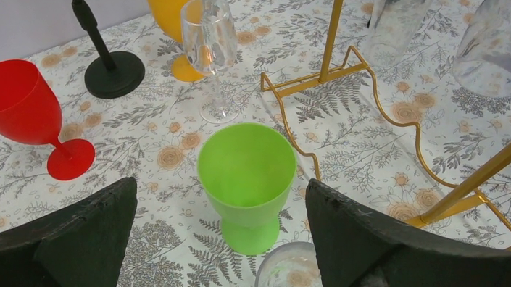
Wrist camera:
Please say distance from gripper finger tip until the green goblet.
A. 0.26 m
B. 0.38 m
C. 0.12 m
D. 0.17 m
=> D. 0.17 m
